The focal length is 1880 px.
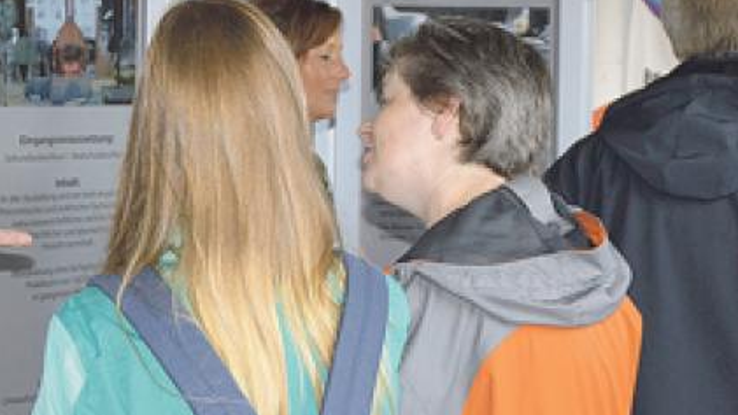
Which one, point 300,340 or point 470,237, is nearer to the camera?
point 300,340

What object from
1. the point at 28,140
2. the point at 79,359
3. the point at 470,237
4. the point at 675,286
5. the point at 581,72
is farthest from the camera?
the point at 581,72

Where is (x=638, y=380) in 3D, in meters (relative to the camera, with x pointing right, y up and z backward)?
(0.38, -0.25, -2.70)

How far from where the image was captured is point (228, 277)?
1839 millimetres

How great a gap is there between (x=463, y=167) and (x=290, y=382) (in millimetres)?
577

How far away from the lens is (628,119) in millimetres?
2729

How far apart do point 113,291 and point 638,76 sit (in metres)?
4.66

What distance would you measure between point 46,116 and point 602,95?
353 centimetres

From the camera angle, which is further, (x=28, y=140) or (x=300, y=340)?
(x=28, y=140)

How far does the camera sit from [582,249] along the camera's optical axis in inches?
89.1

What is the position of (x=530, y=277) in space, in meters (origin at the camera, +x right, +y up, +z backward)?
(0.18, -0.08, -2.16)

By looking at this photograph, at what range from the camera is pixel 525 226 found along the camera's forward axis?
223 centimetres

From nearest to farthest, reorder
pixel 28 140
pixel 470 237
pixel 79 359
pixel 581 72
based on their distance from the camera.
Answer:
pixel 79 359, pixel 470 237, pixel 28 140, pixel 581 72

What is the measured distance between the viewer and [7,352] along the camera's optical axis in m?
4.89

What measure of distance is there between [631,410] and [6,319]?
2546 mm

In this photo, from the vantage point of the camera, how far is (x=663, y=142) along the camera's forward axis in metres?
2.67

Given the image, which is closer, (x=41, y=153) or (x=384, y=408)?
(x=384, y=408)

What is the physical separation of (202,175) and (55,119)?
10.5 ft

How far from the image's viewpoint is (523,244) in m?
2.20

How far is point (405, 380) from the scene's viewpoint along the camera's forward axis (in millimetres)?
2105

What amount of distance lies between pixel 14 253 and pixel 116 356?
3083 mm

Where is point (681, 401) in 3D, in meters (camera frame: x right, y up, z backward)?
(0.44, -0.27, -2.68)

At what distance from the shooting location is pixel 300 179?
6.20 ft
